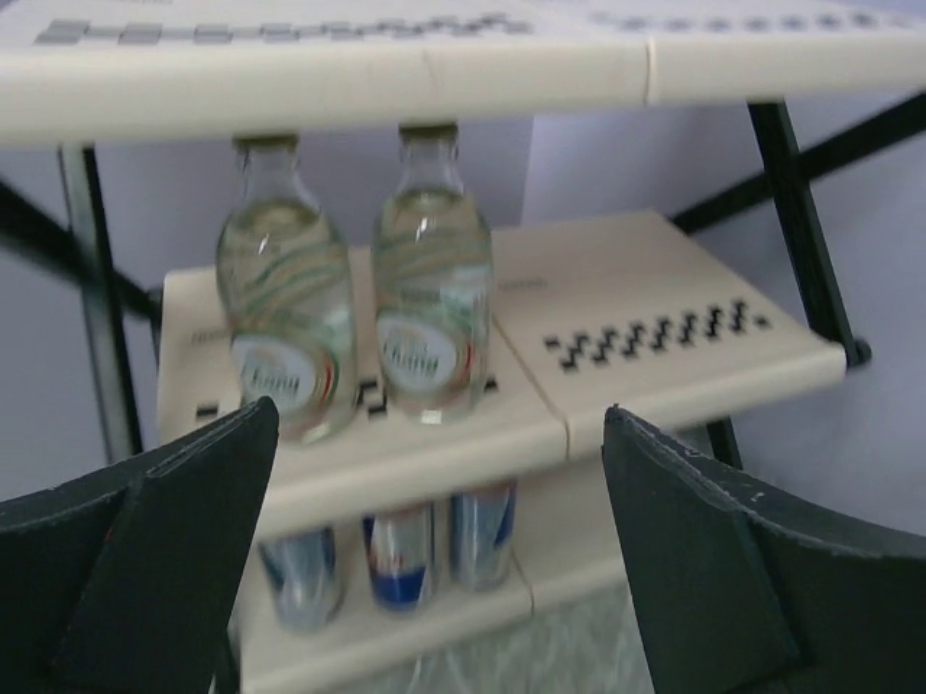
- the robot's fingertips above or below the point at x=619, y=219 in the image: Below
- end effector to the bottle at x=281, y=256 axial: 117 mm
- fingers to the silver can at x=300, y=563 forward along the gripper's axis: 49 mm
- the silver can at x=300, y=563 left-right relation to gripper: Left
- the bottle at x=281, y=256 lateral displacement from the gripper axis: Left 79 mm
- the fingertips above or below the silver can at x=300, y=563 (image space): Above
